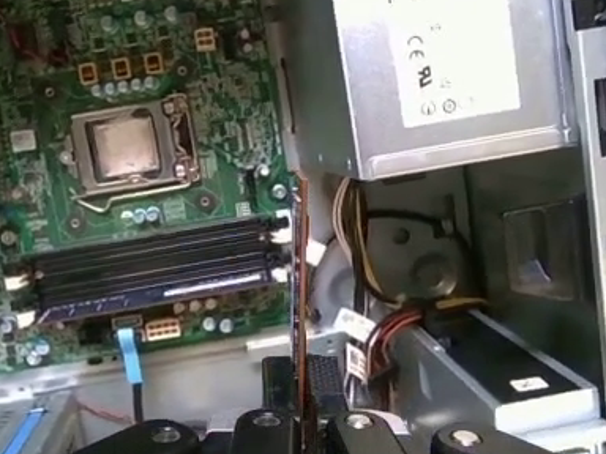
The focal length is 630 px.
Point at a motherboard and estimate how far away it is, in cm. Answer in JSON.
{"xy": [57, 125], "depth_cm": 35.1}
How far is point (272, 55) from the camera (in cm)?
36.0
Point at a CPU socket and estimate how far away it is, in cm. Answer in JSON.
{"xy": [131, 148], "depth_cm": 35.0}
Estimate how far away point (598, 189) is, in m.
0.216
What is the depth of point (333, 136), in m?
0.255
